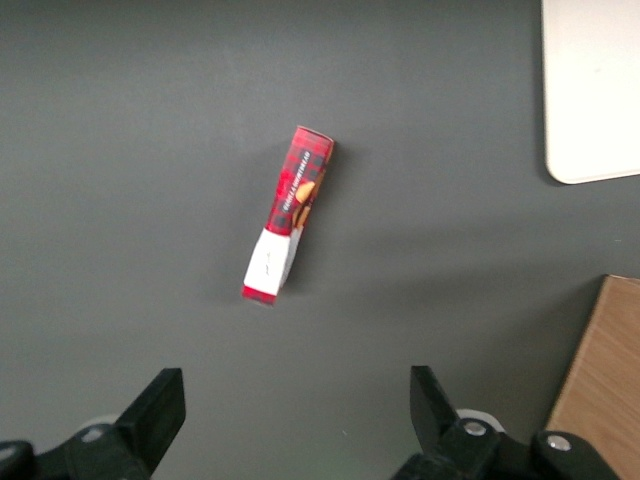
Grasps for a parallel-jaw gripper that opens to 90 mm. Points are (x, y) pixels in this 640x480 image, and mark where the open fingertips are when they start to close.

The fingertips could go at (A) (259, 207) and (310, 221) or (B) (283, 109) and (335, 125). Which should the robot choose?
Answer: A

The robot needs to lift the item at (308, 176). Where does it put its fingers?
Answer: [[264, 208], [305, 224]]

